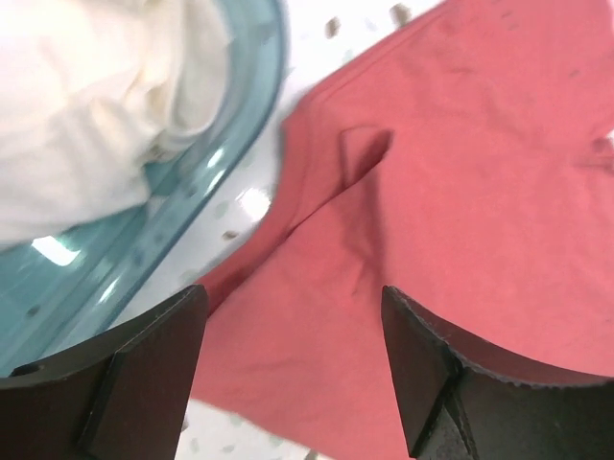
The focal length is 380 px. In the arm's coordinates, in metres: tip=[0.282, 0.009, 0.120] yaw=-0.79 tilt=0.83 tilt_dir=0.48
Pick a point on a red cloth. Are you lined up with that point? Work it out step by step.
Red cloth: at (446, 176)
Where the gripper would land, going straight down: (246, 258)
Gap right in the image ≈ 0.163 m
Gap up in the image ≈ 0.061 m
Image right, in the arm's axes = (cos(yaw), sin(yaw)) = (cos(-0.79), sin(-0.79)) = (0.704, -0.710)
Image up, in the arm's axes = (-sin(yaw), cos(yaw)) = (0.710, 0.704)
Move = gap right × image right + gap up × image up = 0.163 × (0.704, -0.710) + 0.061 × (0.710, 0.704) = (0.158, -0.073) m
Goal = tip + move = (0.282, 0.009) + (0.158, -0.073) = (0.440, -0.064) m
Distance to move = √(0.158² + (-0.073)²) = 0.174 m
Lined up (within 0.02 m)? 0.174 ≥ 0.02, so no
